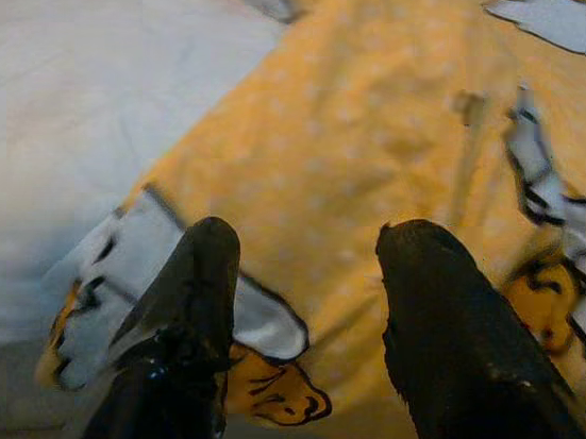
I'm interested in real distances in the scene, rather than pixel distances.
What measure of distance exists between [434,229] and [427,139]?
0.233 meters

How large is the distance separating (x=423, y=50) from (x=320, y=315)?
21.7 cm

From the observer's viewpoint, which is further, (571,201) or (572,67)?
(572,67)

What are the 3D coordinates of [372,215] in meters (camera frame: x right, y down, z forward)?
(0.057, -0.003, 0.316)

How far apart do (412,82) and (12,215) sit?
0.321m

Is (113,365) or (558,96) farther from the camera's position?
(558,96)

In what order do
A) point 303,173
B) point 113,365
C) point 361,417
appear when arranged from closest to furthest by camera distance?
point 113,365, point 303,173, point 361,417

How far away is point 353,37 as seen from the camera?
1.094 ft

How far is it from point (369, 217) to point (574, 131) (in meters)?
0.187

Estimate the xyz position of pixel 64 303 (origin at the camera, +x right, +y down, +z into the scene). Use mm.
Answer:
(-181, 67, 338)

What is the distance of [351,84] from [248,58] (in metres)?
0.158

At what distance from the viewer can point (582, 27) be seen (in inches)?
18.05

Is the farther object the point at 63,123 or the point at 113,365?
the point at 63,123

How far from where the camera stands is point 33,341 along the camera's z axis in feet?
1.192

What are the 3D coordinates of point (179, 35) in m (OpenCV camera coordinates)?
(-0.127, -0.205, 0.470)

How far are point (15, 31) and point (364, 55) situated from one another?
41.5 cm

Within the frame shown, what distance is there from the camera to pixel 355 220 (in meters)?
0.319

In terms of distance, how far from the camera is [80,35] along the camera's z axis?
474 mm

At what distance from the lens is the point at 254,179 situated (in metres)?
0.313

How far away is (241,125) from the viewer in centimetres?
32.4

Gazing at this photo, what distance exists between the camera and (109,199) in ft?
1.106

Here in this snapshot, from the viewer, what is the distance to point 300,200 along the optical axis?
12.34 inches

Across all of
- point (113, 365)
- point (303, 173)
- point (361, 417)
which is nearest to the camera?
point (113, 365)
